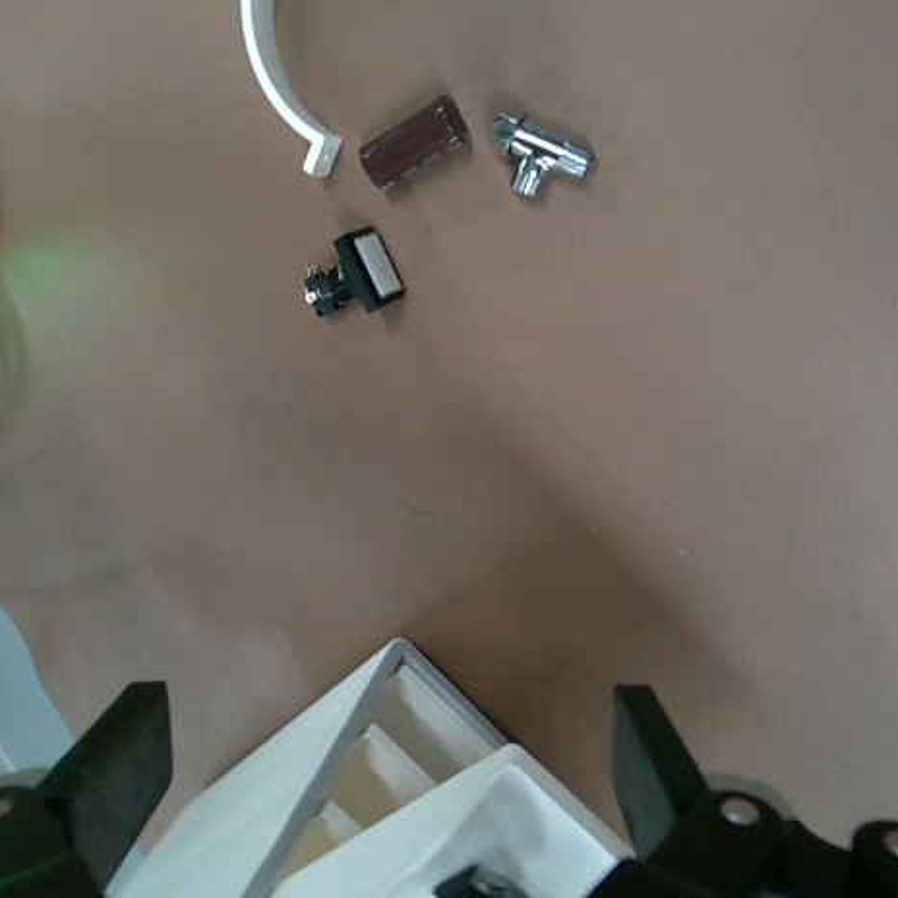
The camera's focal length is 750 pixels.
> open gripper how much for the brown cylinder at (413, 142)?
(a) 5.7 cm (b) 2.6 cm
(b)
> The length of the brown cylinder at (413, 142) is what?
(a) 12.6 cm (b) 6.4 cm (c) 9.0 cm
(b)
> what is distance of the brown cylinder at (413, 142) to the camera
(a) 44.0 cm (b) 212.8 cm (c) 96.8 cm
(a)
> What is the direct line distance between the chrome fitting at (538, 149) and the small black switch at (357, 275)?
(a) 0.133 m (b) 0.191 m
(a)
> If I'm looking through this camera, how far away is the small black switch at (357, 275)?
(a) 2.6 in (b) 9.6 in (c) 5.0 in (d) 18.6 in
(d)
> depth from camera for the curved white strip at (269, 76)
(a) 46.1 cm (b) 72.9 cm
(a)
